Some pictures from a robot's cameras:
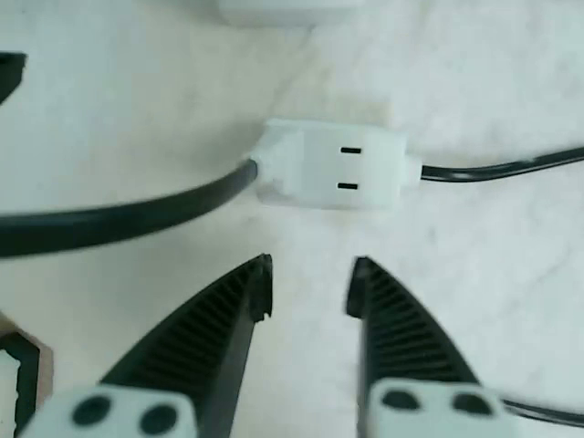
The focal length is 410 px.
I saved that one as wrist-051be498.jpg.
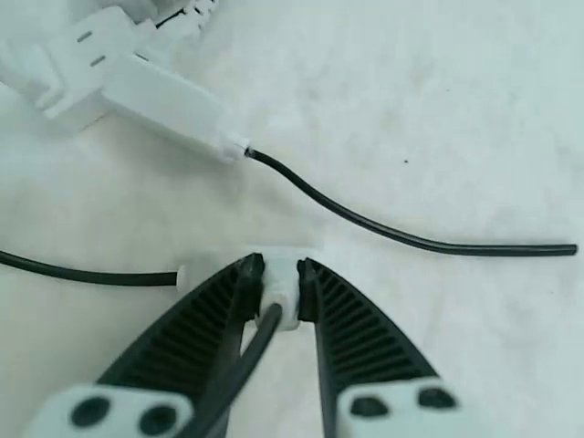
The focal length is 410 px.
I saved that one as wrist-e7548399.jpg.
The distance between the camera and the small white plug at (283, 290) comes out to 11.8 centimeters.
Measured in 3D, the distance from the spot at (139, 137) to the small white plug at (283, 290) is 10.1 centimeters.
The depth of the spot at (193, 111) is 14.2 centimeters.
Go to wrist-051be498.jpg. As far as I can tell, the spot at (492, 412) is 7.4 centimeters from the camera.
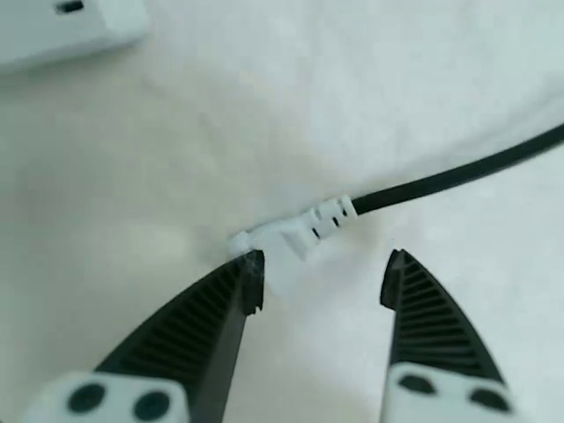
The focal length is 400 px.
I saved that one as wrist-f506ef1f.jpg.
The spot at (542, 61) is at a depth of 10.6 centimeters.
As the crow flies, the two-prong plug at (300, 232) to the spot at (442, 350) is 5.7 centimeters.
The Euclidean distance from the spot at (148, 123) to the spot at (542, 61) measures 10.9 centimeters.
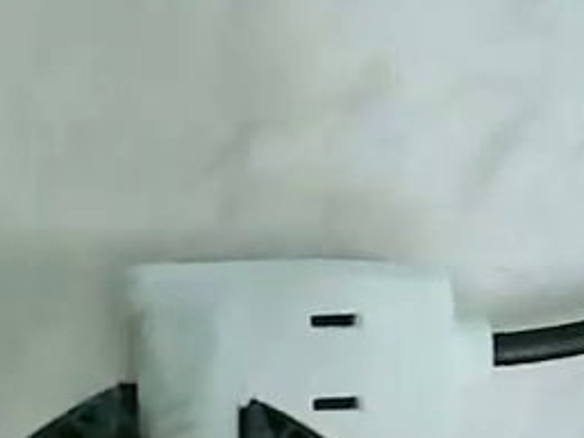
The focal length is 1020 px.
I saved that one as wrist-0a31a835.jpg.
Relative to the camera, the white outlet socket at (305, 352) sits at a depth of 15.0 centimeters.
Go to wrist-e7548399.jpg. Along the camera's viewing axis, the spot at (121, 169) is 17.3 centimeters out.
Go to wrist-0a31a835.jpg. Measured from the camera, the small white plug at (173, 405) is 13.8 centimeters away.
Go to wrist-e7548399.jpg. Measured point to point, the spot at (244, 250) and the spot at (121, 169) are 6.4 centimeters apart.
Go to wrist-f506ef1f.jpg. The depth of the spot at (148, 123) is 11.5 centimeters.
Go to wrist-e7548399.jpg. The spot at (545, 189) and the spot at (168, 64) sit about 15.8 centimeters from each other.
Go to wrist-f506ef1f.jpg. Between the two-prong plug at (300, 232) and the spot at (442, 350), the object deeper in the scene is the two-prong plug at (300, 232).
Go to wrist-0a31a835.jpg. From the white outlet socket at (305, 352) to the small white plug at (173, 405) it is 2.3 centimeters.
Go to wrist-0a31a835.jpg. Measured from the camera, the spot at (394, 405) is 15.4 centimeters away.
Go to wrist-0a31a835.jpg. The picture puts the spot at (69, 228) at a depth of 15.7 centimeters.
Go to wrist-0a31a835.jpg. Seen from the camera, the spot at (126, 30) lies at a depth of 16.0 centimeters.
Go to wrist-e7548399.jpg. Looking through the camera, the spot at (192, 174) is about 17.0 centimeters away.
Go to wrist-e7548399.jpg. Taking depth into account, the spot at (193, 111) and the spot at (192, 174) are 3.5 centimeters apart.
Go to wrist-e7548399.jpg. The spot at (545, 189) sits 15.5 centimeters from the camera.
